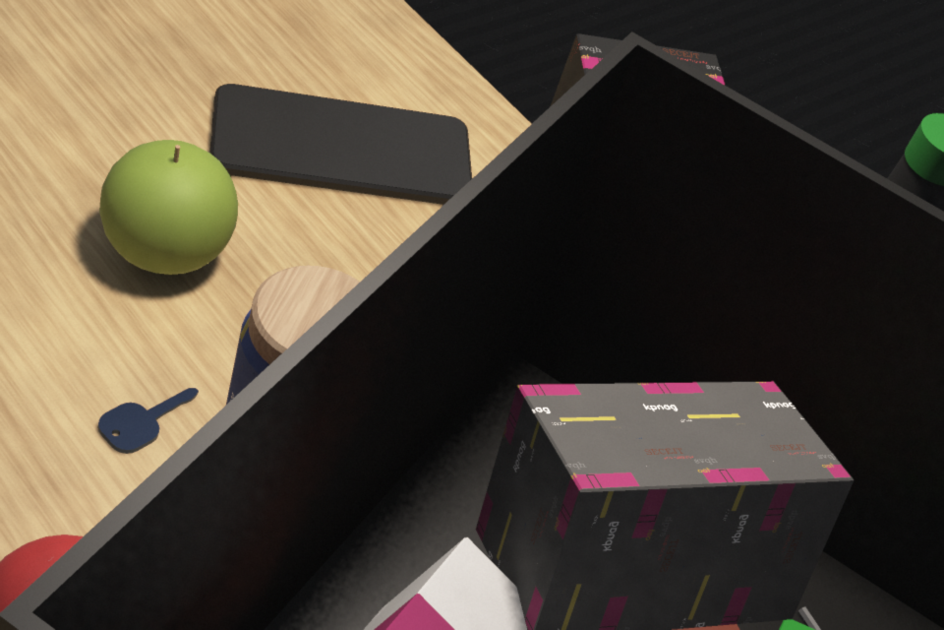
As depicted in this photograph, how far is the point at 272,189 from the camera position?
89.1 cm

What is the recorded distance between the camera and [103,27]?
951 mm

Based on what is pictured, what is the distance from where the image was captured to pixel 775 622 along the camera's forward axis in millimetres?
765

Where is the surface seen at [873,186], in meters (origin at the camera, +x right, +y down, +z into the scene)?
(0.176, -0.056, 0.667)

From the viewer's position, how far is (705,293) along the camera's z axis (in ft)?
2.46

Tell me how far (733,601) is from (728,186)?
0.20m

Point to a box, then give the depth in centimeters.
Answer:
[659, 504], 56.7 centimeters

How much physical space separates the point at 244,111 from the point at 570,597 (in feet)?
1.46

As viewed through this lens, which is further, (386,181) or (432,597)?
(386,181)

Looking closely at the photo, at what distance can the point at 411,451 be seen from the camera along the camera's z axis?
755mm

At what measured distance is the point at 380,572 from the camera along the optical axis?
728mm

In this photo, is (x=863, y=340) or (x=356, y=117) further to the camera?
(x=356, y=117)

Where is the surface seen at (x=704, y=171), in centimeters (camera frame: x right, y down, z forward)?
(10.8, -6.7, 71.0)

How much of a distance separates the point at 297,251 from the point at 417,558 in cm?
21.0

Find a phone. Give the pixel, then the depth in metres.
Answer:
[339, 144], 0.919 metres

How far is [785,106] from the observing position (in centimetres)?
236.8

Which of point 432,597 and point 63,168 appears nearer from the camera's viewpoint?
point 432,597

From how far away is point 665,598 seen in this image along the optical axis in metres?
0.60

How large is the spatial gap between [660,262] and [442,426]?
0.14 metres
